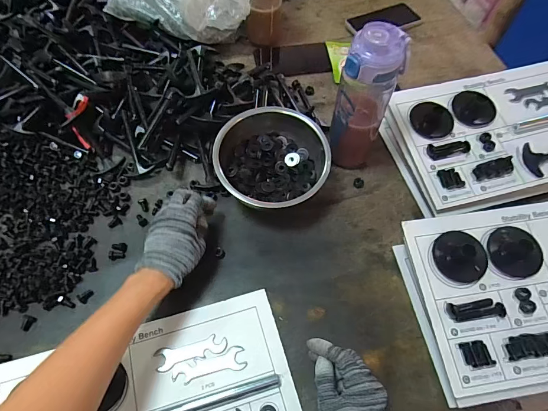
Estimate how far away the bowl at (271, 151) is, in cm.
52.2
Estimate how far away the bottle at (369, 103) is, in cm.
48.8
